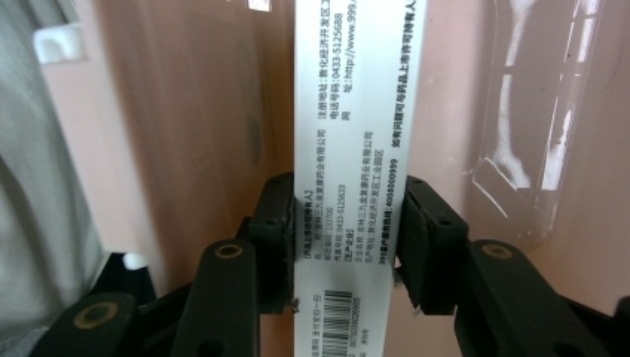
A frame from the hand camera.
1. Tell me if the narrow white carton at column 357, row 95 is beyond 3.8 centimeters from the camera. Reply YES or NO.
YES
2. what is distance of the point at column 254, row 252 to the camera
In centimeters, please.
Around 7.1 centimeters.
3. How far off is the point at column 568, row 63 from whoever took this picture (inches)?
Its depth is about 6.0 inches.
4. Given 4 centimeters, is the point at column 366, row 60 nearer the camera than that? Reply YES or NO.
NO
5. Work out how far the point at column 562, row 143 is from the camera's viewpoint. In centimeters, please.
Depth: 16.5 centimeters.
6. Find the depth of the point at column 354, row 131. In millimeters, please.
85 millimeters, roughly.
